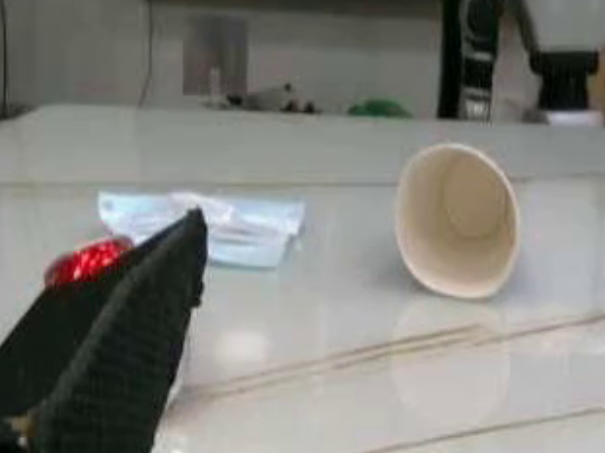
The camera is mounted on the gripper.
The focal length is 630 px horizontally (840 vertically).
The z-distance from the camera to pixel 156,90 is 262.4 centimeters.
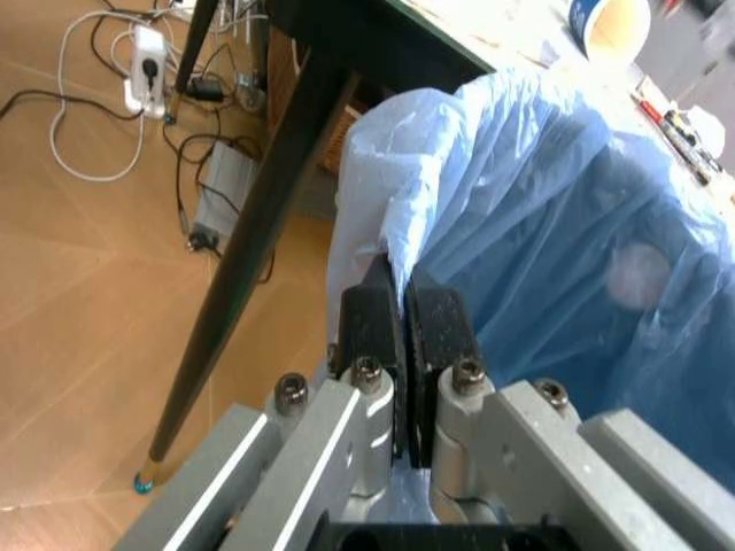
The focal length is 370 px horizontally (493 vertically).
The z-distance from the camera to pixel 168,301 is 85.9 centimeters.
